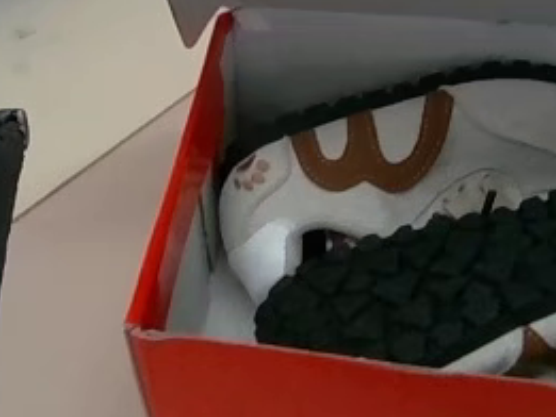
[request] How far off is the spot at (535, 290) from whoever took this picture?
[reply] 23.1 cm.
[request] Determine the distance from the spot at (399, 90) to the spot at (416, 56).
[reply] 1.6 cm.
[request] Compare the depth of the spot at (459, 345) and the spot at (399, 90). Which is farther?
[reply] The spot at (399, 90).
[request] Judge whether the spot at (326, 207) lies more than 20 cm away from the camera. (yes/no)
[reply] Yes.
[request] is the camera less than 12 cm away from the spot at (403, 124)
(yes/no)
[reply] No.
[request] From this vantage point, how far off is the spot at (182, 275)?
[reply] 26.4 cm.
